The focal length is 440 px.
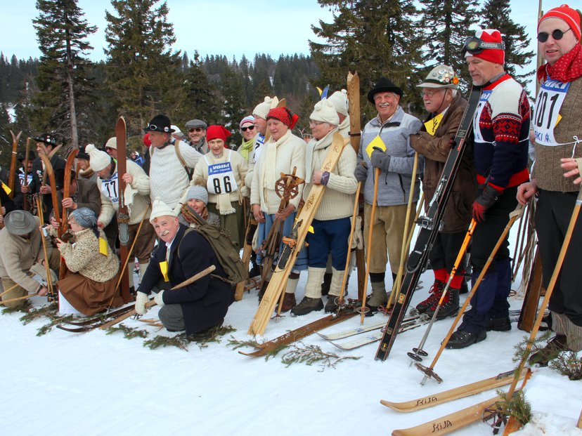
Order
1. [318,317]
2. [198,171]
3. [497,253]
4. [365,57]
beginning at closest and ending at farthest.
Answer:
[497,253] < [318,317] < [198,171] < [365,57]

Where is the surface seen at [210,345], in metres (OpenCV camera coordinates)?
(-0.77, 1.22, 4.23)

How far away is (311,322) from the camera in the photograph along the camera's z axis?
437cm

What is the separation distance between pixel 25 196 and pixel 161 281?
12.5 feet

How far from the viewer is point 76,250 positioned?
517 cm

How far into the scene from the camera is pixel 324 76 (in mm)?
18340

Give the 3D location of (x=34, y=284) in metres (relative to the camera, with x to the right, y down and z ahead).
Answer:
(-3.37, 0.88, 5.86)

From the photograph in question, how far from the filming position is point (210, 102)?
30.1 m

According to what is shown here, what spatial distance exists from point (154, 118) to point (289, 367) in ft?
12.2

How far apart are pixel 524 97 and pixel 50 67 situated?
26.9 metres

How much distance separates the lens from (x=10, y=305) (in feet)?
19.2

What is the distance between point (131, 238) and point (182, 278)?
1862mm

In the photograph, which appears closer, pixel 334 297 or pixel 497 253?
pixel 497 253

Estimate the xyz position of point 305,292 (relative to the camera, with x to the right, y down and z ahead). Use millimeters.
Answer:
(159, 815, 4786)

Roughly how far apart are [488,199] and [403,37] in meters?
17.0

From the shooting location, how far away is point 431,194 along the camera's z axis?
4.00 meters

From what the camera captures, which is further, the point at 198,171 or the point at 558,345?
the point at 198,171

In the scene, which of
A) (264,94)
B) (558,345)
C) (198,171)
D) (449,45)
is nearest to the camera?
(558,345)

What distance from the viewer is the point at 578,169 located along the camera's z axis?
92.2 inches

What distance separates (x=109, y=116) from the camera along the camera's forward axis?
28.3 meters

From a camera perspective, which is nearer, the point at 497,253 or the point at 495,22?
the point at 497,253

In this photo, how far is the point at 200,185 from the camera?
546 centimetres

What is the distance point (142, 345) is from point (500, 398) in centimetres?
336
